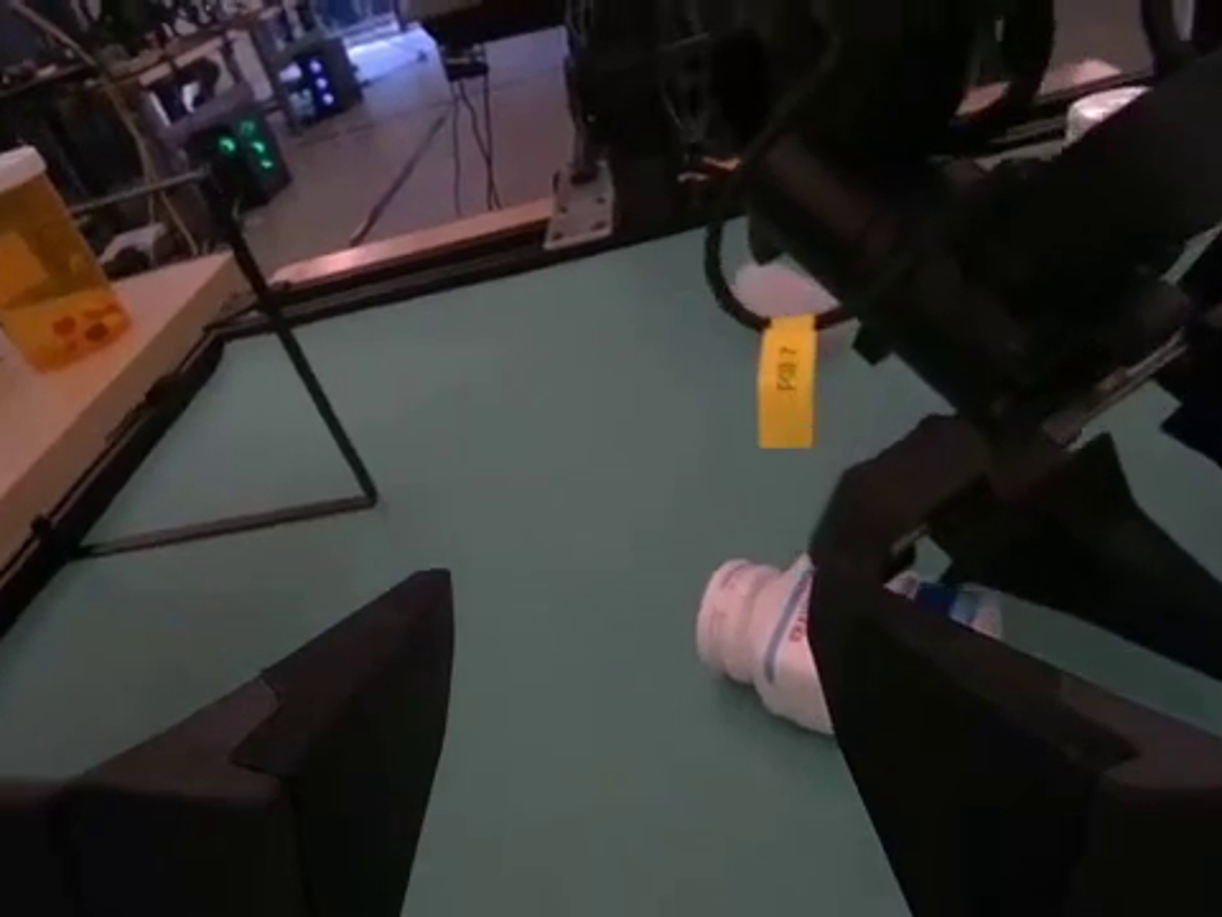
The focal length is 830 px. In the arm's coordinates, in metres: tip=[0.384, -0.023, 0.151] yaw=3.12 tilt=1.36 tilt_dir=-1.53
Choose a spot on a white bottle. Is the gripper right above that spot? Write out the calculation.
White bottle: pixel (772, 635)
Going straight down, the gripper lands: below the picture
Error right in the picture: about 0.024 m
Error up in the picture: about 0.099 m
Picture right, in the arm's axes = (cos(yaw), sin(yaw)) = (cos(3.12), sin(3.12)) = (-1.000, 0.022)
Picture up, in the arm's axes = (-sin(yaw), cos(yaw)) = (-0.022, -1.000)
Move = error right * picture right + error up * picture up = 0.024 * (-1.000, 0.022) + 0.099 * (-0.022, -1.000) = (-0.026, -0.098) m
Goal = tip + move = (0.384, -0.023) + (-0.026, -0.098) = (0.358, -0.121) m
Distance to move = sqrt((-0.026)^2 + (-0.098)^2) = 0.101 m
Lined up (within 0.02 m)? 0.101 >= 0.02, so no
